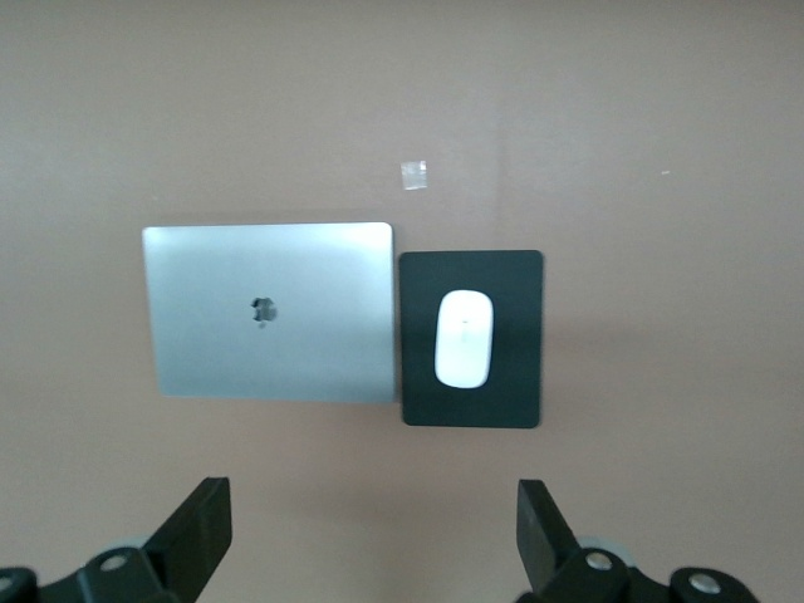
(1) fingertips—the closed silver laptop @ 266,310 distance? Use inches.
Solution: 17.2 in.
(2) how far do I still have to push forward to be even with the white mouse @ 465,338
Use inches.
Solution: 15.4 in.
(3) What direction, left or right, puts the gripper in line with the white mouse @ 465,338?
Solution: Right.
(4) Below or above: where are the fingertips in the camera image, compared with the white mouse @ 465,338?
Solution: Below.
